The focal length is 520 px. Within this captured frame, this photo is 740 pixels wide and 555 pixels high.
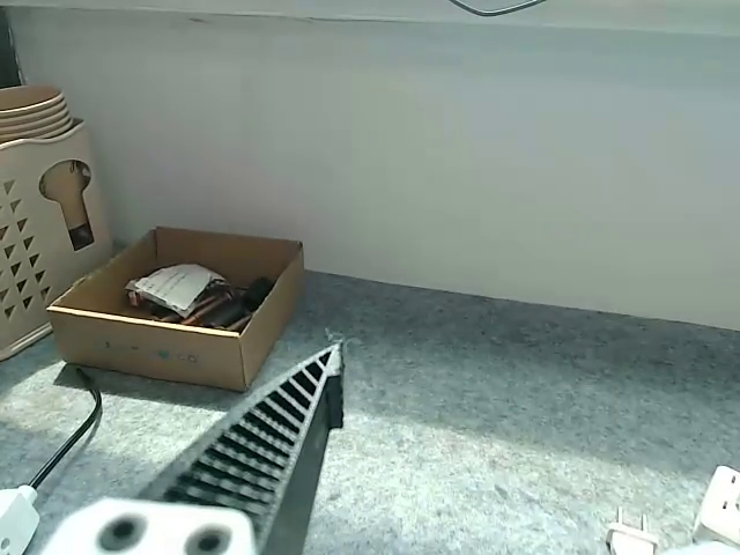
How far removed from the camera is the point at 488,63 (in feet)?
1.32

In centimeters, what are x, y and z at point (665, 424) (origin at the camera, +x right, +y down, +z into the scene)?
(20.2, 10.0, 35.8)

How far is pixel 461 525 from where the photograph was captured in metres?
0.29

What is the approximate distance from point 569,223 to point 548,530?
25.5 centimetres

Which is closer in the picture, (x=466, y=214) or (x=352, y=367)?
(x=352, y=367)

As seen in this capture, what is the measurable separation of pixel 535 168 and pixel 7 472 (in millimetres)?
425

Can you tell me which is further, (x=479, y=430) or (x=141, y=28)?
(x=141, y=28)

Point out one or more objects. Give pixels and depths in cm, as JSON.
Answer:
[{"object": "two-prong plug", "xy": [630, 535], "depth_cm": 27.2}, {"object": "beige basket", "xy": [41, 220], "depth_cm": 41.3}, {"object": "cardboard box", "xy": [174, 311], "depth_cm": 42.6}, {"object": "white socket", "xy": [724, 509], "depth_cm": 27.5}]

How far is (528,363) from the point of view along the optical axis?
1.348 ft

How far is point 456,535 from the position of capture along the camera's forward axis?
11.08 inches

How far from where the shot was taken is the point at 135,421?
347 millimetres

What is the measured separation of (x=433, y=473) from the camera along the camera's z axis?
12.46 inches

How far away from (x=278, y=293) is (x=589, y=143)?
0.27 metres

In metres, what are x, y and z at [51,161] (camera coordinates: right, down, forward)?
(-0.250, -0.092, 0.411)

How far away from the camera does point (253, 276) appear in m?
0.49

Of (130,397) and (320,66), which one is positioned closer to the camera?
(130,397)

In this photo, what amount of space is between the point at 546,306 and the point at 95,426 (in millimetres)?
378

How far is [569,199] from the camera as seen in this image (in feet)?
1.43
